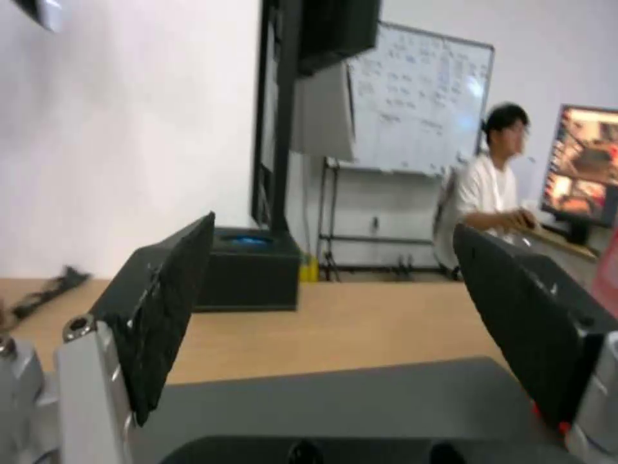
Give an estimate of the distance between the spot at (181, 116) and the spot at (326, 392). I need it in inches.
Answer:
19.0 in.
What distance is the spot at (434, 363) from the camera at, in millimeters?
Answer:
528 mm.
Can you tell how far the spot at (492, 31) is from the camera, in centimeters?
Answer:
297.3 cm.
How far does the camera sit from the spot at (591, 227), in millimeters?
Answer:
1345 mm.
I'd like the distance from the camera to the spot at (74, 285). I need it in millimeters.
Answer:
593 mm.
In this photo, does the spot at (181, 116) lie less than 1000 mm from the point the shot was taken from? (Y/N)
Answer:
Y.
